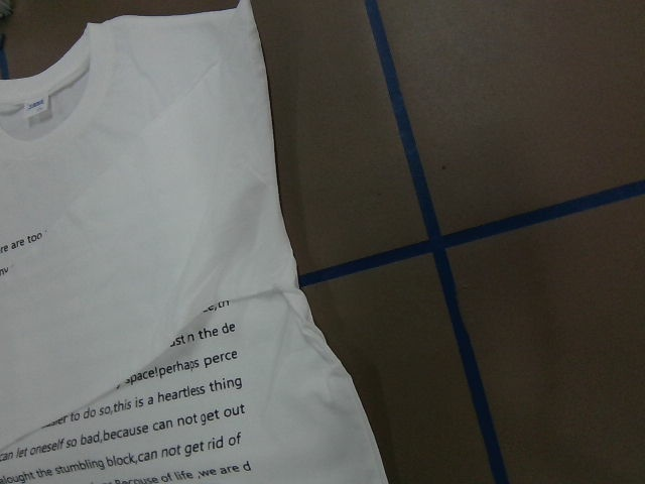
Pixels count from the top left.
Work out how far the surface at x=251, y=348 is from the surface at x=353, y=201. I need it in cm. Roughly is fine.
15cm
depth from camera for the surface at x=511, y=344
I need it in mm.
341mm
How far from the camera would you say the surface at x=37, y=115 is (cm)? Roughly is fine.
49cm
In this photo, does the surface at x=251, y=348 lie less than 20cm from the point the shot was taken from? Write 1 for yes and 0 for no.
0
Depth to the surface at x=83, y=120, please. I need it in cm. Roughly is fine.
47cm
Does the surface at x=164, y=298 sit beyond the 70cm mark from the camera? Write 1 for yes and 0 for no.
0
